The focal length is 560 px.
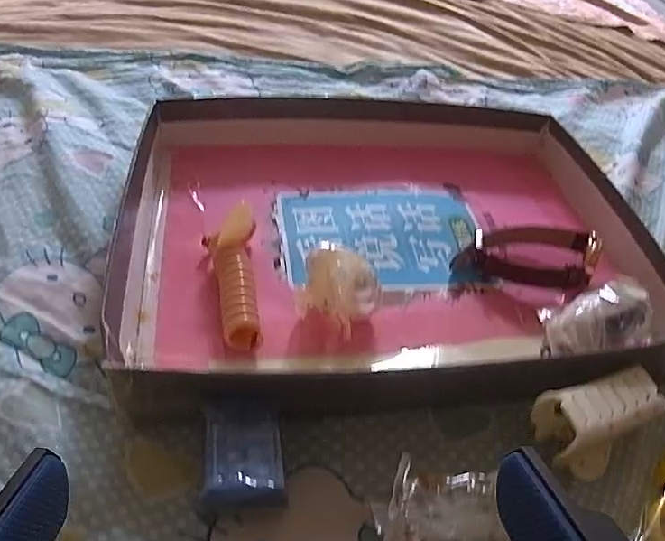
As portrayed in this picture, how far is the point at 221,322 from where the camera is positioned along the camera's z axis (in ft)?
0.860

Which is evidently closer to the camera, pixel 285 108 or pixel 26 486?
pixel 26 486

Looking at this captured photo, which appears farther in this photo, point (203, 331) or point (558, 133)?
point (558, 133)

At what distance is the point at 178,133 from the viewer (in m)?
0.364

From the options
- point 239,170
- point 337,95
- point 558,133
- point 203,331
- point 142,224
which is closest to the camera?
point 203,331

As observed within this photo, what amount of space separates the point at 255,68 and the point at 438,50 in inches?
8.30

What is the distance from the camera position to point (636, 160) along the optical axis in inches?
16.37

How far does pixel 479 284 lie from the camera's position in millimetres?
303

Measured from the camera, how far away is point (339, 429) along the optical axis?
230 mm

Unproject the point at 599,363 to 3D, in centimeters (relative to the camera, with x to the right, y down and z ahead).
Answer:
(12.4, 4.1, 23.4)

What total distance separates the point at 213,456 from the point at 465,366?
103mm

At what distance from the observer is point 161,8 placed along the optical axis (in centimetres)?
60.3

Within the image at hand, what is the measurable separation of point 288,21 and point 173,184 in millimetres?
342

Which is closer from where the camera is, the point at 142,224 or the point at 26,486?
the point at 26,486

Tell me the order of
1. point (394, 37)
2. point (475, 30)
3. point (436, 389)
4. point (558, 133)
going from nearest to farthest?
point (436, 389)
point (558, 133)
point (394, 37)
point (475, 30)

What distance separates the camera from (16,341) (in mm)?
234

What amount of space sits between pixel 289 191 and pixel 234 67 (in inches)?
7.81

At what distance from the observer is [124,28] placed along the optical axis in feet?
1.790

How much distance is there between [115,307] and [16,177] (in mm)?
180

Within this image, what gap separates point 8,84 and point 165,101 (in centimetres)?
21.5

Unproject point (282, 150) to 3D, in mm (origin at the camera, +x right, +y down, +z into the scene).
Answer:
(-33, -83, 379)

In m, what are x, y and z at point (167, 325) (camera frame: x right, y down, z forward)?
(-0.079, 0.026, 0.258)

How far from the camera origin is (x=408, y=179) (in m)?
0.370
